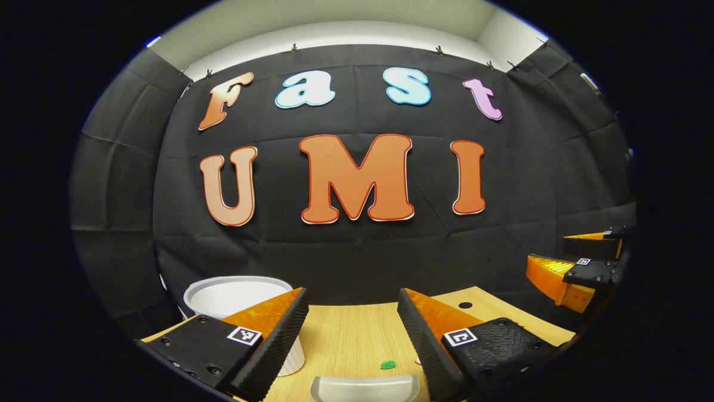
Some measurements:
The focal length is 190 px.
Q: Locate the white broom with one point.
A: white broom not found
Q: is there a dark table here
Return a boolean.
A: false
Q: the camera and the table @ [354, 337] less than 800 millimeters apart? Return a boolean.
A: true
